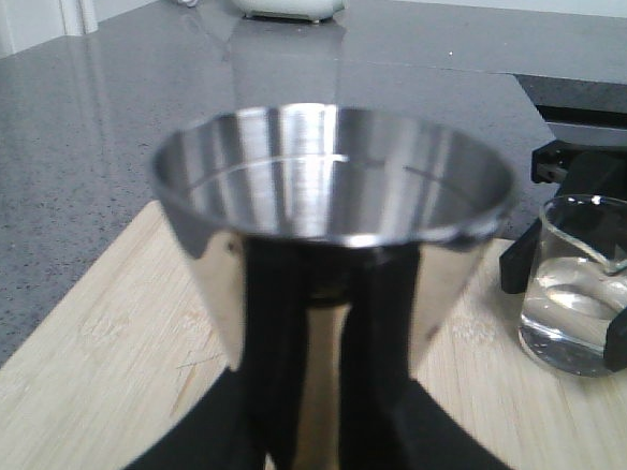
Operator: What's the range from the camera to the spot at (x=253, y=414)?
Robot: 8.1 cm from the camera.
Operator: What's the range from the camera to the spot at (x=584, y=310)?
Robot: 21.2 cm from the camera.
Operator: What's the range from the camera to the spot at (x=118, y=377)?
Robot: 20.8 cm from the camera.
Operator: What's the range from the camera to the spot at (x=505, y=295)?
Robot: 26.3 cm from the camera.
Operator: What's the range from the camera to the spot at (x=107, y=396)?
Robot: 20.0 cm from the camera.
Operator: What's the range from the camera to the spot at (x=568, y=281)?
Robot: 21.2 cm from the camera.
